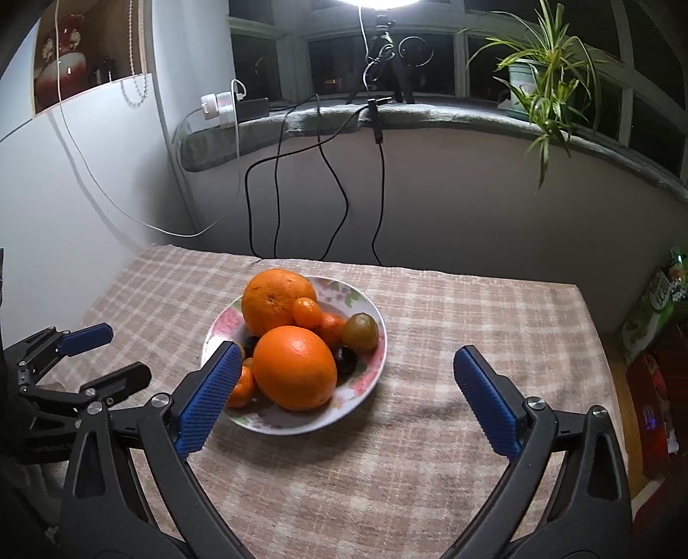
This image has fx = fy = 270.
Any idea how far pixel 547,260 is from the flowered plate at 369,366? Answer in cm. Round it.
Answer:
42cm
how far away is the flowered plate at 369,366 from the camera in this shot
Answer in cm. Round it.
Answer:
21cm
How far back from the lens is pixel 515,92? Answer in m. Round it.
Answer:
0.21m
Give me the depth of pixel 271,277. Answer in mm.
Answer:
243mm
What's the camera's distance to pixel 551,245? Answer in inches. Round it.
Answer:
15in
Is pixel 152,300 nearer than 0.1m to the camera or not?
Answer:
no
